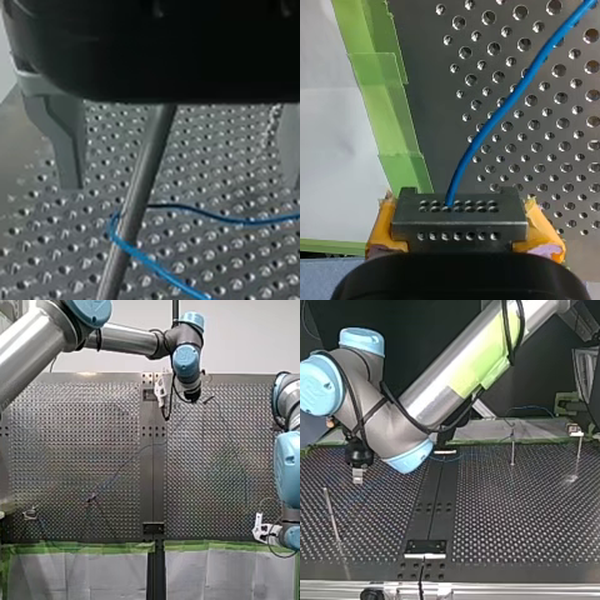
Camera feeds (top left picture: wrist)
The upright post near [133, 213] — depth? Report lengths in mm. 281 millimeters
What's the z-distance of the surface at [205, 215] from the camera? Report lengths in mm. 434 millimeters
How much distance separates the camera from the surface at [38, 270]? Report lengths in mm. 355 millimeters
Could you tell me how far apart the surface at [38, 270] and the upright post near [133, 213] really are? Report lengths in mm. 106 millimeters
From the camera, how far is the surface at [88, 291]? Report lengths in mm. 352 millimeters
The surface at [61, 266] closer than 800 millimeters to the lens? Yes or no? Yes
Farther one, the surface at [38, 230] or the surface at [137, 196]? The surface at [38, 230]
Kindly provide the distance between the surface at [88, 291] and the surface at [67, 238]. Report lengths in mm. 45 millimeters
